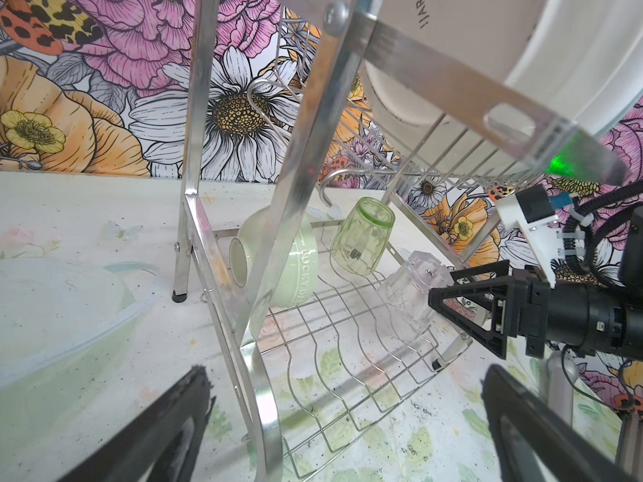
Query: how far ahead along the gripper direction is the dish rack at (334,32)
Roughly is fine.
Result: Around 5 cm forward.
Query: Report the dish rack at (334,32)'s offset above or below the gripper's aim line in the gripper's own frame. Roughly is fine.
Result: Move 10 cm up.
